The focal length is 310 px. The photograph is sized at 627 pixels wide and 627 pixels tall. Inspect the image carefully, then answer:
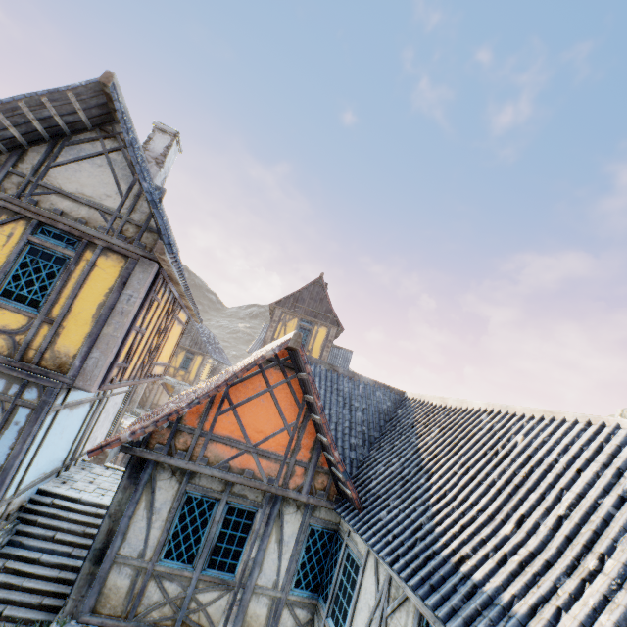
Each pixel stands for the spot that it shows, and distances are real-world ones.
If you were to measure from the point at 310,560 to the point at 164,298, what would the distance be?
7341mm

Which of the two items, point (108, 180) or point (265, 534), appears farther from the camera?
point (108, 180)

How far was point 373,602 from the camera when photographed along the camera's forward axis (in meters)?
5.12

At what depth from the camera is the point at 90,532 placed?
6.88 meters

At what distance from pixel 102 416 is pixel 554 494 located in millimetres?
11175

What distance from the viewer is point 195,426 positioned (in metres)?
6.07

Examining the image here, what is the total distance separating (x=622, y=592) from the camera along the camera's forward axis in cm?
298

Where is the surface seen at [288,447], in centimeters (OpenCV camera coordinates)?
(-51, 275, 644)

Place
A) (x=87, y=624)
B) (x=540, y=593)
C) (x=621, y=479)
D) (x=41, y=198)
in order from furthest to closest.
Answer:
(x=41, y=198) → (x=87, y=624) → (x=621, y=479) → (x=540, y=593)

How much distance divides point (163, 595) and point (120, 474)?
4.56 metres

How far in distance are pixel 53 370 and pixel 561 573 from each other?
853 centimetres

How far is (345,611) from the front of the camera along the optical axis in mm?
5684

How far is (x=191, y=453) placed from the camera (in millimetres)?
5938

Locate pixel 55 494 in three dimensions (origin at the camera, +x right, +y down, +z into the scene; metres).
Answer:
(-5.94, 4.16, 7.21)

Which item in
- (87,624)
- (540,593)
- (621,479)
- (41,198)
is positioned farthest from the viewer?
(41,198)

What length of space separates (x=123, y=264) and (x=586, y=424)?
921 cm

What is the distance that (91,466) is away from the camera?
30.2ft

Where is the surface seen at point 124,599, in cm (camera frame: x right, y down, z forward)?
(-346, 524, 575)

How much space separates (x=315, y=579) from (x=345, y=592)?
1.03 meters

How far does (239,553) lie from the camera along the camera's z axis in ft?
20.9

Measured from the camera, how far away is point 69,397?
22.5 feet

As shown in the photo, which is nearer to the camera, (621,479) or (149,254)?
(621,479)
